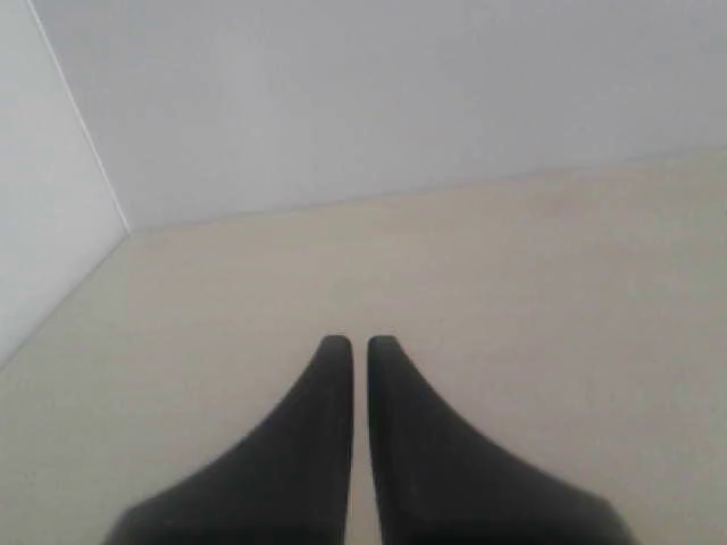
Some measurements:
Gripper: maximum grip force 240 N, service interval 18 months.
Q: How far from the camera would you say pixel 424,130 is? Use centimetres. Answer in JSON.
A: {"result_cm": 63.6}
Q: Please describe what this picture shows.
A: Two dark gripper fingers point toward a bare, pale tan surface with plain light grey and white walls behind and to the left.
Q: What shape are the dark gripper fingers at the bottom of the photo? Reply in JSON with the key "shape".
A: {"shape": "tapered, roughly triangular"}
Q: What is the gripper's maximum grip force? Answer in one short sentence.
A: The gripper's maximum grip force is 240 N.
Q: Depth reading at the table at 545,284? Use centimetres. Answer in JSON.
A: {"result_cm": 49.0}
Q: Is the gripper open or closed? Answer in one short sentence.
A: The gripper is almost closed, with only a narrow gap between its fingers.
